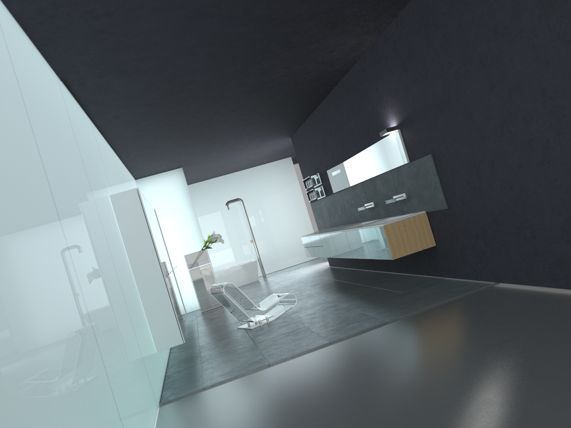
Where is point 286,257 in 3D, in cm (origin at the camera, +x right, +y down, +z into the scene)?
(3, 115, 1756)

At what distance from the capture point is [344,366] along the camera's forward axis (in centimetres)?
492

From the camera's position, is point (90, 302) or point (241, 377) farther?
point (241, 377)

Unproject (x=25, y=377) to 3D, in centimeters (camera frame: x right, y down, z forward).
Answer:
(-110, 65, 209)

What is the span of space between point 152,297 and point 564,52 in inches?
215

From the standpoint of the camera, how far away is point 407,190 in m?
7.92

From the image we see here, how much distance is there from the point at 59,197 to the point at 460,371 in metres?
3.40

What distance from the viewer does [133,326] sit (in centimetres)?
538

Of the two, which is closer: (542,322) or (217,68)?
(542,322)

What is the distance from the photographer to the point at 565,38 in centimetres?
428

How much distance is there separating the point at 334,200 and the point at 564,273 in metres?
6.84

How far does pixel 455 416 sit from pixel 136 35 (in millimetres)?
4493

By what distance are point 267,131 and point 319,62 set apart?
4.36m

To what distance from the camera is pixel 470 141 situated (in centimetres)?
599

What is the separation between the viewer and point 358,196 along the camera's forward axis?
10.1m

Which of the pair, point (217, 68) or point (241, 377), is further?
point (217, 68)

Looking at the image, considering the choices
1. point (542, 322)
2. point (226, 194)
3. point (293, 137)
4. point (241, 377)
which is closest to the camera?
point (542, 322)

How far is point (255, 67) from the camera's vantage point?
23.2 feet

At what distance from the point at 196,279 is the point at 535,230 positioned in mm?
8705

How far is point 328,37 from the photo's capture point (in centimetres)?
675

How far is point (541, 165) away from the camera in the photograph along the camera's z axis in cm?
498

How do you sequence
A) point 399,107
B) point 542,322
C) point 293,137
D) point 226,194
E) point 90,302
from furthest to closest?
point 226,194 → point 293,137 → point 399,107 → point 542,322 → point 90,302

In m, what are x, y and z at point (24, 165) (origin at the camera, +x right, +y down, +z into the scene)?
(-1.61, -0.37, 3.06)
